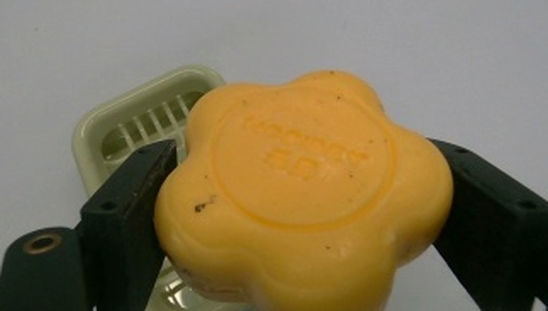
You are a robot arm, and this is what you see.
Of the two, the orange flower-shaped soap bar located at column 304, row 197 and the point at column 121, row 14, which one is farther back? Tell me briefly.
Answer: Looks like the point at column 121, row 14.
Which one is closer up, the point at column 338, row 48 or the pale green soap dish located at column 145, row 131? Answer in a sentence.
Answer: That's the pale green soap dish located at column 145, row 131.
Which has more distance from the camera: the point at column 414, row 267 or the point at column 491, row 24? Tell me briefly.
Answer: Probably the point at column 491, row 24.
For this image, determine the depth of the point at column 443, row 191. Answer in a sentence.
Answer: The camera is 2.9 inches from the point at column 443, row 191.
Can you estimate how far the pale green soap dish located at column 145, row 131 is from the orange flower-shaped soap bar located at column 304, row 197? Tell me briefly.
Answer: About 6.0 inches.
checking depth order, the point at column 180, row 259 or the point at column 48, row 170 nearer the camera? Tell me briefly.
Answer: Closer: the point at column 180, row 259
